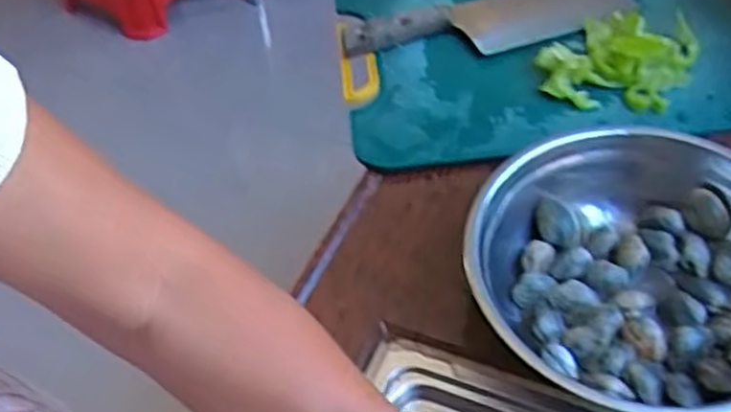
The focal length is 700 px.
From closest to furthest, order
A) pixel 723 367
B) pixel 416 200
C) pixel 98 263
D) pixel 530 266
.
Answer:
pixel 98 263, pixel 723 367, pixel 530 266, pixel 416 200

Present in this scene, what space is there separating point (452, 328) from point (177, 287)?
0.815 ft

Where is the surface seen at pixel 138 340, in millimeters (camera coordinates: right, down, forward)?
(-94, 56, 299)

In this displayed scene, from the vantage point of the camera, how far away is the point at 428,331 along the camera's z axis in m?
0.50

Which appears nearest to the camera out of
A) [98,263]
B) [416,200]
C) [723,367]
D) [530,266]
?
[98,263]

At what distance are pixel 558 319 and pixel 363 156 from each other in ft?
0.71

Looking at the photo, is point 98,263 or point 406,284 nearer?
point 98,263

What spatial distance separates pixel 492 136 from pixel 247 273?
341 millimetres

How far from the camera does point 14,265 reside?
10.56 inches

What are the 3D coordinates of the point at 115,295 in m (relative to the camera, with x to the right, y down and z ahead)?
(-0.097, 0.035, 0.283)

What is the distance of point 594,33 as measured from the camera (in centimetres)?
65.2

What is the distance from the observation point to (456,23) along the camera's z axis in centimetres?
68.8

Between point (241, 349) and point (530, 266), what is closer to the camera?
point (241, 349)

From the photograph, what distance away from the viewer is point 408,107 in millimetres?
630

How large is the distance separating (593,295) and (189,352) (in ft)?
0.95

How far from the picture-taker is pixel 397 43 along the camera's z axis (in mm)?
676

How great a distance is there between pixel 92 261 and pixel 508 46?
48.6cm

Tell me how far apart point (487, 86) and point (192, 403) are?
0.42 m

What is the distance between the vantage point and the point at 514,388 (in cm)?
45.8

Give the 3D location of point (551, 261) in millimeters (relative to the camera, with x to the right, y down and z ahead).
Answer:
(134, 40, 498)

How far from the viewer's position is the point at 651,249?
49.1 cm

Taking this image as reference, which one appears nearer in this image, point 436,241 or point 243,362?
point 243,362

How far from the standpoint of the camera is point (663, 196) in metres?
0.51
